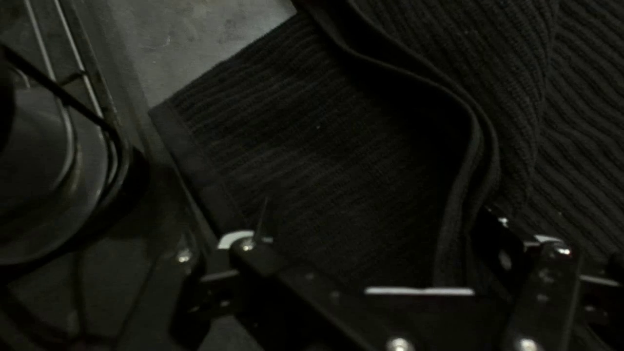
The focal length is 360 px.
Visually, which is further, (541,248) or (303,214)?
(303,214)

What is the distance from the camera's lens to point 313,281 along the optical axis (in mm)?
91

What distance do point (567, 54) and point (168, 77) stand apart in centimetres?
23.4

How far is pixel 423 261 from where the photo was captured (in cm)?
16.8

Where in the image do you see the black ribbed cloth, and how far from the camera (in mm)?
[312, 141], 187 mm

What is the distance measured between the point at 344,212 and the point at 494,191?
69 millimetres

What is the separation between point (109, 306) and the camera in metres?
0.203

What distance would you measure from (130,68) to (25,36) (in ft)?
0.192

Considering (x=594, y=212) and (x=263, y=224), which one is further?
(x=594, y=212)

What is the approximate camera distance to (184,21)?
239mm

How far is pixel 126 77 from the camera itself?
0.768 ft

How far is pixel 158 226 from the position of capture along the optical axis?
21.0 cm

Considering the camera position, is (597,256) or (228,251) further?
(597,256)

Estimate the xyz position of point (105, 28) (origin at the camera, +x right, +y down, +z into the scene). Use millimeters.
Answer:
(-142, -101, 245)

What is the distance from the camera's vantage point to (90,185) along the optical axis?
160 mm

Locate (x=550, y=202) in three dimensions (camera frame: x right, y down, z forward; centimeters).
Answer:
(11.9, 1.3, 17.9)

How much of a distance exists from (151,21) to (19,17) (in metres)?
0.075

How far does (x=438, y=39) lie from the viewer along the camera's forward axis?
179 millimetres
